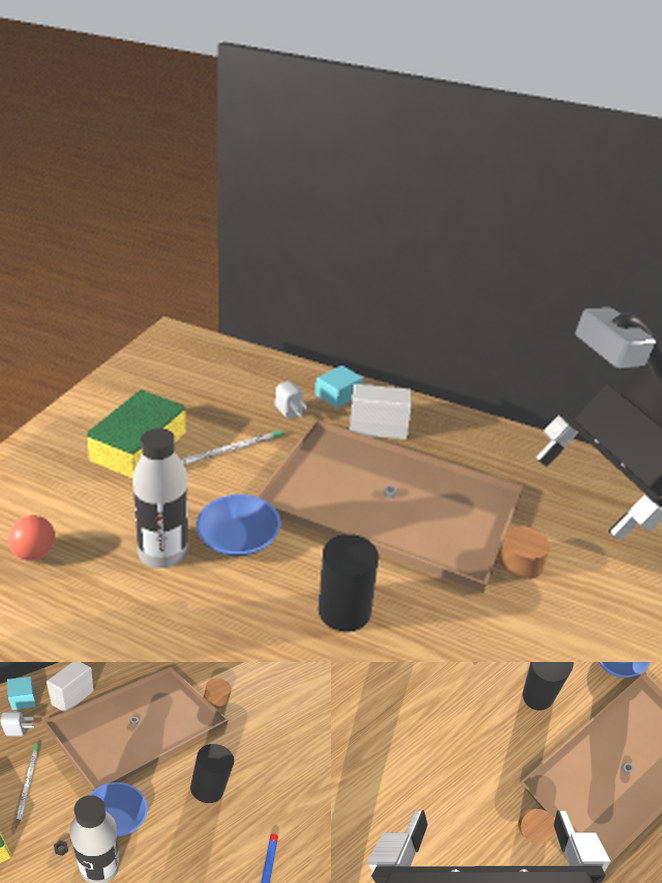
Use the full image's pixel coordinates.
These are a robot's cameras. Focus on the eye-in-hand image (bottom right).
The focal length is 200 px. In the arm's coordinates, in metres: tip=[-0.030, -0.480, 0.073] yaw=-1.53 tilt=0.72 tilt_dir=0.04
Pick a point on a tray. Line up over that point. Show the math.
Tray: at (599, 759)
Where the gripper would land if lowered vertically: (491, 812)
Offset right in the picture ≈ 0.157 m
Offset up in the picture ≈ 0.077 m
Picture right, in the arm's axes = (cos(yaw), sin(yaw)) = (cos(-1.53), sin(-1.53)) = (0.041, -0.999)
Picture up, in the arm's axes = (-sin(yaw), cos(yaw)) = (0.999, 0.041)
Move = offset right × picture right + offset up × picture up = 0.157 × (0.041, -0.999) + 0.077 × (0.999, 0.041) = (0.083, -0.154) m
New position = tip + move = (-0.030, -0.480) + (0.083, -0.154) = (0.053, -0.634) m
Length of the move = √(0.083² + (-0.154)²) = 0.175 m
Lined up before moving (within 0.02 m)? 0.175 ≥ 0.02, so no
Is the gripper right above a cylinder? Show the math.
Cylinder: at (537, 826)
Where the gripper would land if lowered vertically: (491, 812)
Offset right in the picture ≈ 0.057 m
Offset up in the picture ≈ -0.017 m
Picture right, in the arm's axes = (cos(yaw), sin(yaw)) = (cos(-1.53), sin(-1.53)) = (0.041, -0.999)
Picture up, in the arm's axes = (-sin(yaw), cos(yaw)) = (0.999, 0.041)
Move = offset right × picture right + offset up × picture up = 0.057 × (0.041, -0.999) + (-0.017) × (0.999, 0.041) = (-0.015, -0.058) m
New position = tip + move = (-0.030, -0.480) + (-0.015, -0.058) = (-0.045, -0.538) m
Length of the move = √((-0.015)² + (-0.058)²) = 0.060 m
Lined up (within 0.02 m)? 0.060 ≥ 0.02, so no
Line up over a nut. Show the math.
Nut: at (629, 766)
Where the gripper would land if lowered vertically: (491, 812)
Offset right in the picture ≈ 0.198 m
Offset up in the picture ≈ 0.065 m
Picture right, in the arm's axes = (cos(yaw), sin(yaw)) = (cos(-1.53), sin(-1.53)) = (0.041, -0.999)
Picture up, in the arm's axes = (-sin(yaw), cos(yaw)) = (0.999, 0.041)
Move = offset right × picture right + offset up × picture up = 0.198 × (0.041, -0.999) + 0.065 × (0.999, 0.041) = (0.073, -0.195) m
New position = tip + move = (-0.030, -0.480) + (0.073, -0.195) = (0.043, -0.675) m
Length of the move = √(0.073² + (-0.195)²) = 0.208 m
Lined up before moving (within 0.02 m)? 0.208 ≥ 0.02, so no
